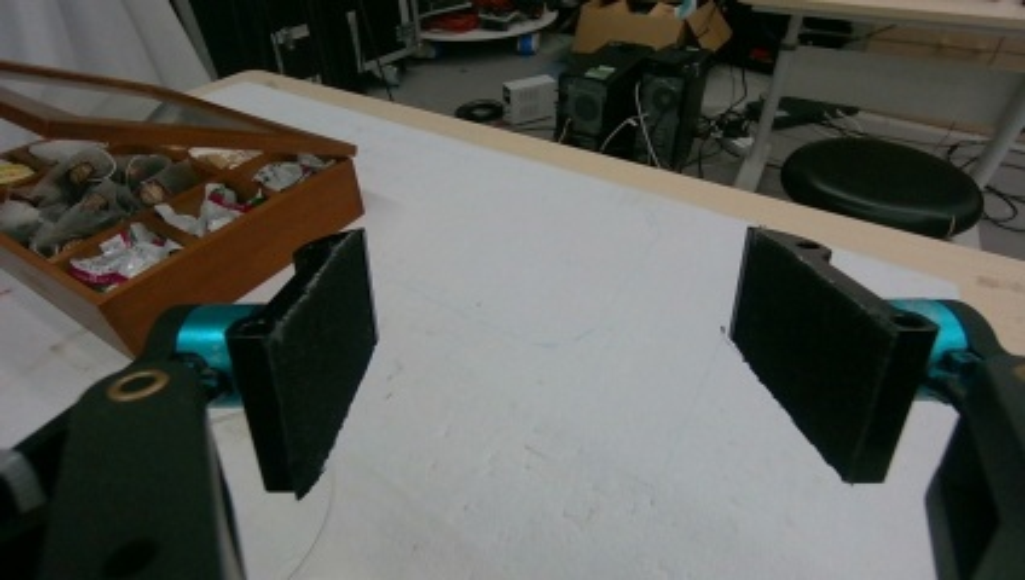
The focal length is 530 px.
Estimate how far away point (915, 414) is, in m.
0.281
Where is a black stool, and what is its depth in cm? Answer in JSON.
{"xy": [869, 180], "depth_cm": 90.3}
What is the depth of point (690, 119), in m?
1.773
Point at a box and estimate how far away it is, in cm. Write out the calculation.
Pixel: (680, 30)
Edges: (578, 26), (726, 26)
Size in pixels = 726 - 578 = 148 px
Actual size ≈ 67.7 cm
Distance = focal length · actual size / size in pixels = 530 · 67.7 / 148 = 242.4 cm
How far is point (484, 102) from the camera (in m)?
2.316
